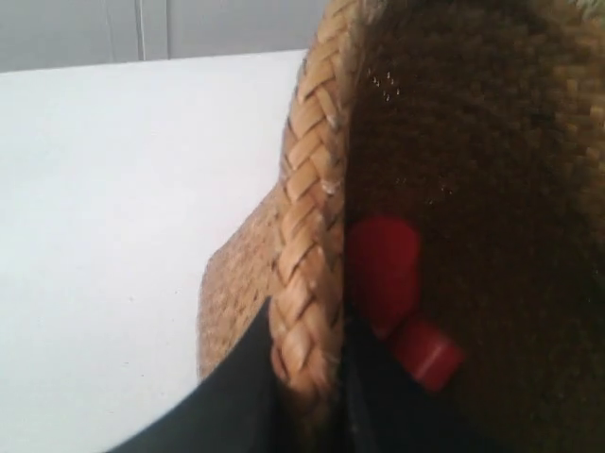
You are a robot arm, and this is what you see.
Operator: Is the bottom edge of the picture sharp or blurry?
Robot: The bottom edge is blurry, with the dark shapes there out of focus.
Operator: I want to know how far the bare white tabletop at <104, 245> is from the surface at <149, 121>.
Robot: About 7.8 in, straight-line.
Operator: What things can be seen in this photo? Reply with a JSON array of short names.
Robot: ["woven basket with braided rim", "red objects", "white surface", "dark gripper fingers"]
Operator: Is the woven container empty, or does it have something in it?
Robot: It has something in it
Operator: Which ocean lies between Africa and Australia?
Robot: The Indian Ocean lies between Africa and Australia.
